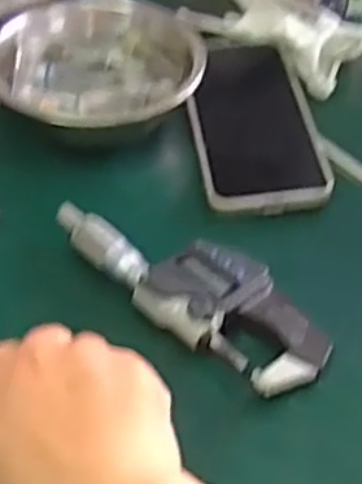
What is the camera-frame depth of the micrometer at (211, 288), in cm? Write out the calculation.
Edges: (62, 203), (320, 375)
Physical size parallel to the image plane ≈ 15.8 cm
Size in pixels = √((320 - 62)² + (375 - 203)²) = 310 px
Focal length ≈ 820 px
Depth = focal length × physical size / size in pixels = 820 × 15.8 / 310 = 41.8 cm
